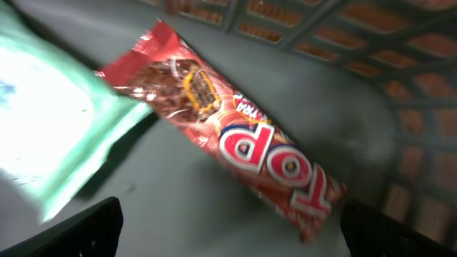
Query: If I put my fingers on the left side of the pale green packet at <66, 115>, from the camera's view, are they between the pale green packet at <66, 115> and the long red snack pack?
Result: no
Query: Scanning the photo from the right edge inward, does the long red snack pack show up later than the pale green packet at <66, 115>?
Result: no
